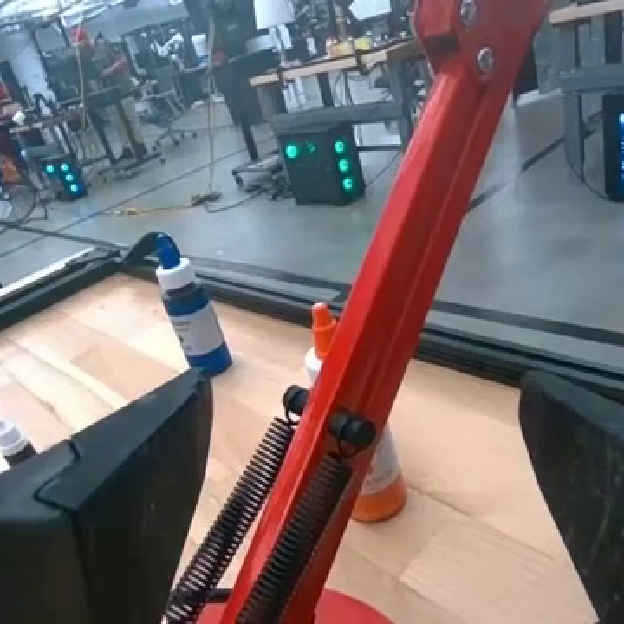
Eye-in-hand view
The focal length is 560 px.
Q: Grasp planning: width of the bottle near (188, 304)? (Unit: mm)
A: 33 millimetres
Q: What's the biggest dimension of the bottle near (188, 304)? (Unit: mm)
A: 119 millimetres
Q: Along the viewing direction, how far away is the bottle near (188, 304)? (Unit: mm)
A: 431 millimetres
